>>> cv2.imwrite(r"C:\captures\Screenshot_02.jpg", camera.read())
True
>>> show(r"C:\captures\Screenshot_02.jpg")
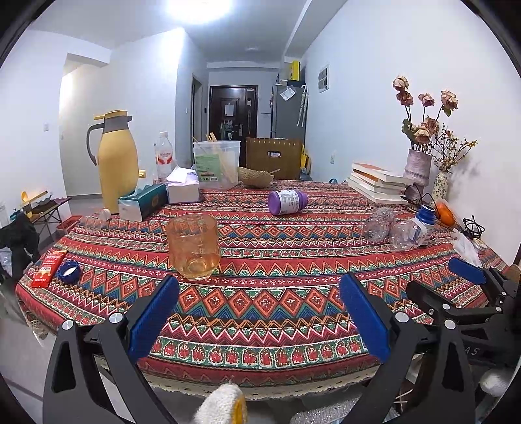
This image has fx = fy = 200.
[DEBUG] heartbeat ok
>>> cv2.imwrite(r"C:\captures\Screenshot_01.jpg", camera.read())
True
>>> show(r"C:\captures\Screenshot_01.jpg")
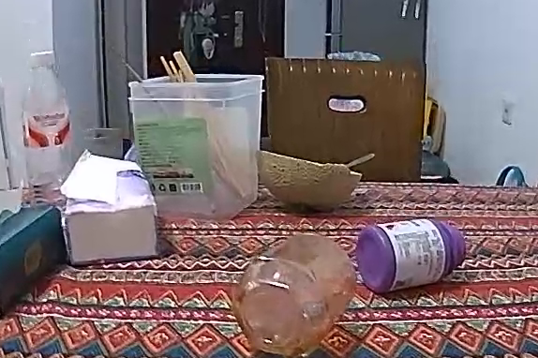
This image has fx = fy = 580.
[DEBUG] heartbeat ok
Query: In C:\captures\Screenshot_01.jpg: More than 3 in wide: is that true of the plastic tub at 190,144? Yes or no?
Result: yes
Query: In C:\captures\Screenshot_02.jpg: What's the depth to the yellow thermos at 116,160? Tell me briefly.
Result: Its depth is about 17.6 in.
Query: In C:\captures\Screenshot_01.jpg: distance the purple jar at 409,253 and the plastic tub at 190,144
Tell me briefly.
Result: Straight line: 12.7 in.
